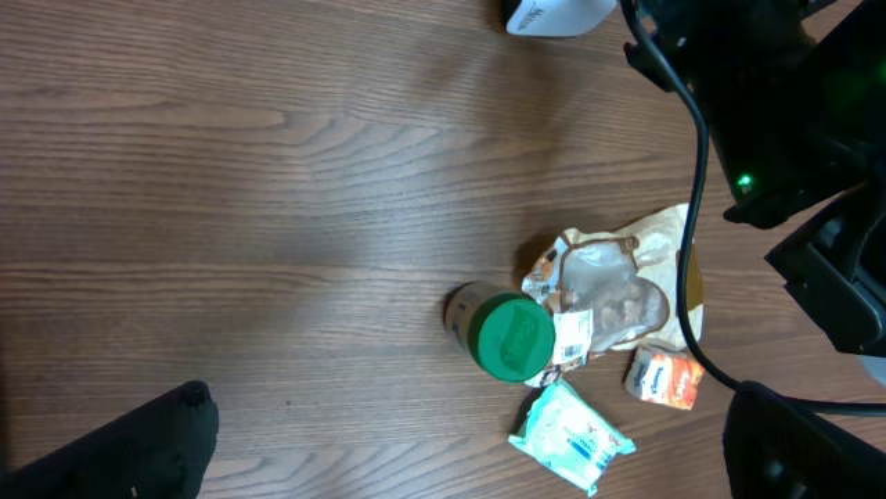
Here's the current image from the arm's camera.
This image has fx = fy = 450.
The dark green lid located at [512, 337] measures 6.6 centimeters across.
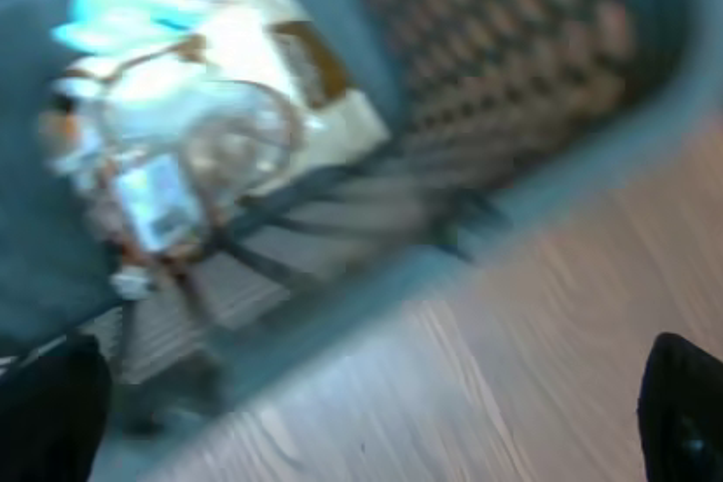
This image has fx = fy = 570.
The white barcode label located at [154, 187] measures 4.2 centimeters across.
